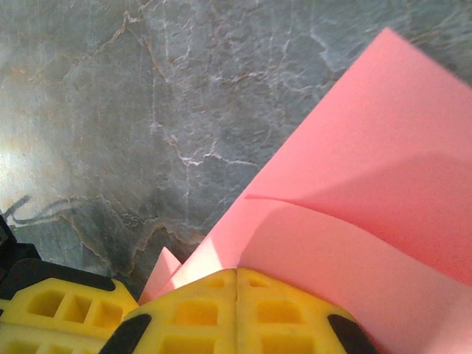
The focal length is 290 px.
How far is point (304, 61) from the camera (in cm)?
7.6
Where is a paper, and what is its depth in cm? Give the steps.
Pixel: (377, 160)
Edge pixels: (319, 295), (383, 31)
Size in the image = sqrt((383 - 319)**2 + (295 - 31)**2) = 272 px
Physical size ~ 6.3 cm
Depth = focal length * physical size / size in the image = 290 * 6.3 / 272 = 6.7 cm
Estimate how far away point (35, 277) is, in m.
0.113
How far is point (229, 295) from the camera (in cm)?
7.3
